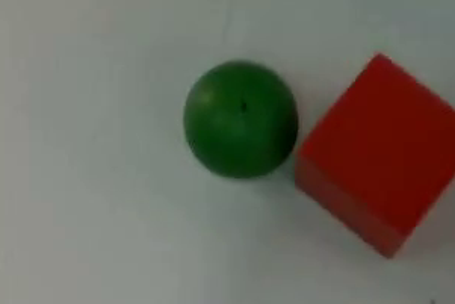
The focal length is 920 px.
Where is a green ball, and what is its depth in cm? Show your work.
Pixel: (241, 120)
Edges: (241, 61), (241, 179)
Size in pixels = 179 − 61 = 118 px
Physical size ≈ 4.4 cm
Distance = focal length × physical size / size in pixels = 920 × 4.4 / 118 = 34.3 cm
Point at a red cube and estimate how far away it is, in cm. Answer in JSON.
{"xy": [389, 152], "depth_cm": 32.5}
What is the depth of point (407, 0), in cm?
39.5
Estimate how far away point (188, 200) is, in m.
0.366
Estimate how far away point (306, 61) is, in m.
0.385
